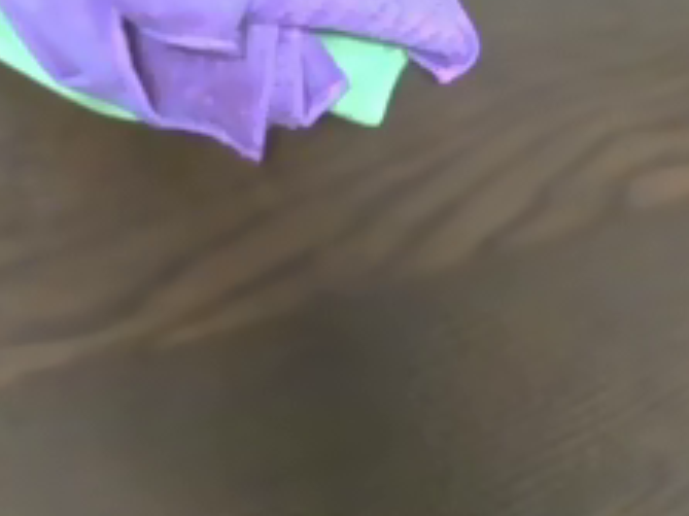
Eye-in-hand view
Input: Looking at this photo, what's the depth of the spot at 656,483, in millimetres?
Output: 383 mm
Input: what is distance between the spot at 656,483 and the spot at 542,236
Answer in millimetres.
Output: 118 mm
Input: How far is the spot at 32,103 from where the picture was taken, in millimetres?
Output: 437 mm
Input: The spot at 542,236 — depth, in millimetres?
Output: 441 mm
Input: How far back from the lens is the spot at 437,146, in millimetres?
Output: 459 mm
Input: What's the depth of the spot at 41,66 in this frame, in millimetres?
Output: 406 mm
